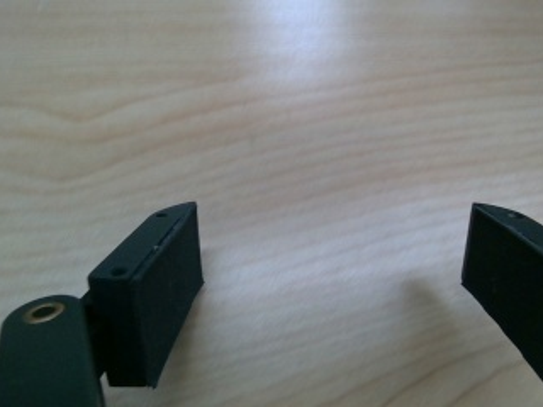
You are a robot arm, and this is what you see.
**Question:** Which is farther from the spot the photo was taken from, the spot at (531, 153) or the spot at (330, 55)?
Options: the spot at (330, 55) | the spot at (531, 153)
**Answer:** the spot at (330, 55)

**Question:** Can you tell how far the spot at (150, 380) is from the camera?
Options: 4 centimeters | 7 centimeters | 2 centimeters
**Answer:** 7 centimeters

**Question:** camera to the spot at (336, 311) distance pls
Options: 11 centimeters | 3 centimeters | 6 centimeters | 19 centimeters
**Answer:** 11 centimeters

**Question:** Ranking the spot at (399, 173) and the spot at (265, 66) by distance from the camera, which comes out farther?
Options: the spot at (265, 66) | the spot at (399, 173)
**Answer:** the spot at (265, 66)

**Question:** How much distance separates the camera from the spot at (453, 148)?
Options: 7 centimeters | 14 centimeters | 3 centimeters
**Answer:** 14 centimeters

**Question:** The spot at (453, 148) is how far from the spot at (265, 66)?
Options: 13 centimeters | 8 centimeters | 5 centimeters
**Answer:** 8 centimeters

